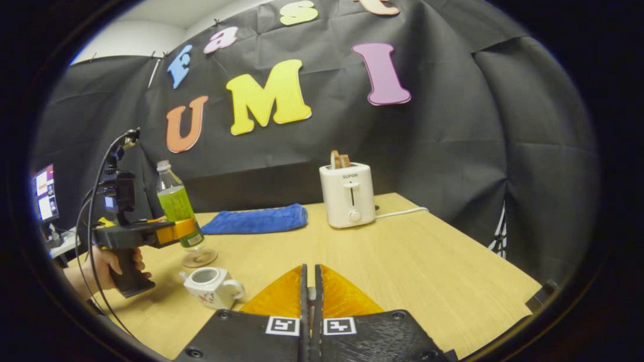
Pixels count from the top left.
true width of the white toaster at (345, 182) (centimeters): 12
